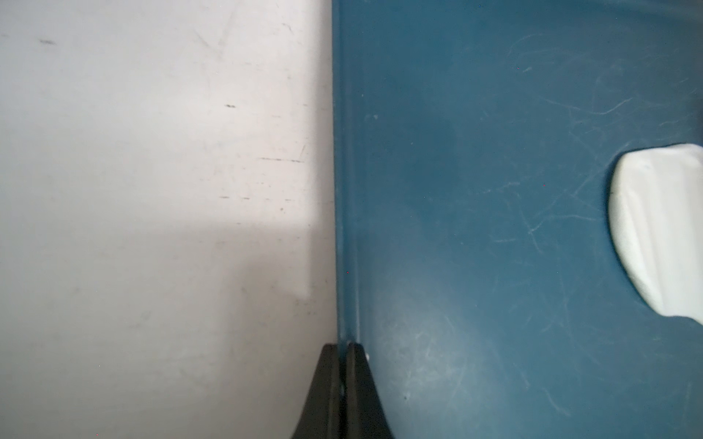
Robot, how far forward along the approach axis is the blue tray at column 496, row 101 from your fingertips? Reply in plain English.
I'd say 6.2 centimetres.
The blue tray, relative to the gripper: left side or right side? Reply in plain English.
It's right for the blue tray.
